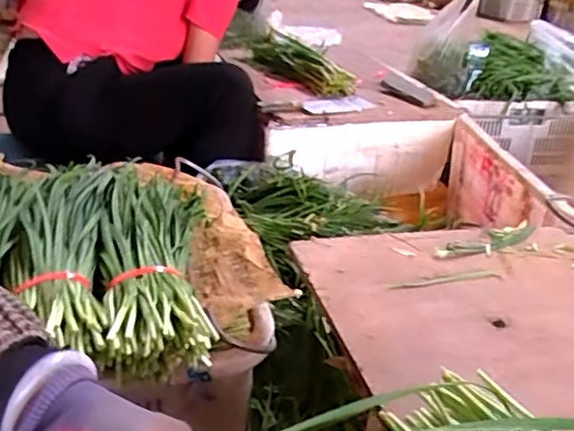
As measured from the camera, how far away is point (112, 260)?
2.331ft

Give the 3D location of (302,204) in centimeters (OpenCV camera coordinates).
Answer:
(3.3, -2.3, 125.3)

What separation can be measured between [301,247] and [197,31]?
0.932 meters

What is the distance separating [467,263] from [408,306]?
158mm

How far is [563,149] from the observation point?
5.469 feet

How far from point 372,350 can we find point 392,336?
3.9cm

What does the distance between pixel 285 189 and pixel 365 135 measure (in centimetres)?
26.6

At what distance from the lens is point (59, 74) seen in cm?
139.7

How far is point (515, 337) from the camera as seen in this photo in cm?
71.2

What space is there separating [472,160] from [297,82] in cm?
50.5

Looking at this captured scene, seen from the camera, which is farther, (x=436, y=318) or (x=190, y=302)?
(x=436, y=318)

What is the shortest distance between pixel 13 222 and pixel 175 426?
48.4cm

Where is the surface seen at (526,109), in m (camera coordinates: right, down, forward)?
(0.676, -0.301, 1.654)

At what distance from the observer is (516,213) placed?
1.279 m

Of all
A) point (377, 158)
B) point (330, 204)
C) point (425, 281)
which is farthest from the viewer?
point (377, 158)

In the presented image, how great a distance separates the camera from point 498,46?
5.596ft

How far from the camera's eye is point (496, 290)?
2.635ft

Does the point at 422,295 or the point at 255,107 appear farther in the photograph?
the point at 255,107

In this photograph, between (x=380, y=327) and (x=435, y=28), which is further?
(x=435, y=28)

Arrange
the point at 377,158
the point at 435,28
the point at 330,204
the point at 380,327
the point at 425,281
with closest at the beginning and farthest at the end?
the point at 380,327, the point at 425,281, the point at 330,204, the point at 377,158, the point at 435,28

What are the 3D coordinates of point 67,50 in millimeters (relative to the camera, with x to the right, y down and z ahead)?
(-516, -387, 1377)

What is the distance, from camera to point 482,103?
1.619m

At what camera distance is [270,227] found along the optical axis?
1183 millimetres
